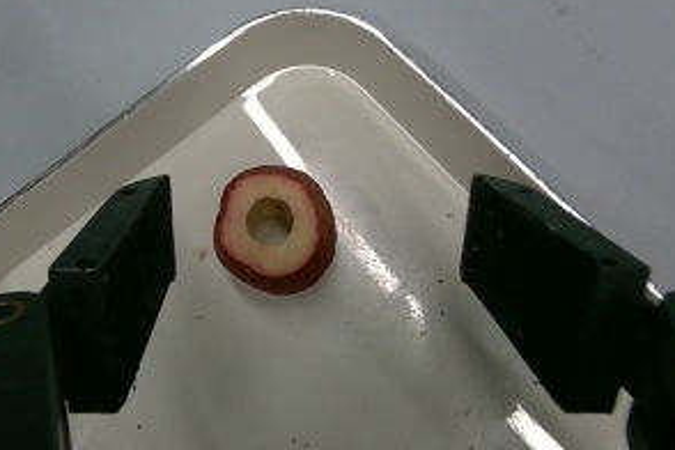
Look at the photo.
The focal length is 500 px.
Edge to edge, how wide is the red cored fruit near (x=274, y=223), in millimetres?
roughly 28 mm

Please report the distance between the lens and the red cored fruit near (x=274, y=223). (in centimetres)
roughly 12.6 cm

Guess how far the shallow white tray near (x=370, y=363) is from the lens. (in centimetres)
roughly 12.1 cm

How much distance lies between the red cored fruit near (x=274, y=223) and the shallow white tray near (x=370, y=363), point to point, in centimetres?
roughly 4.1 cm

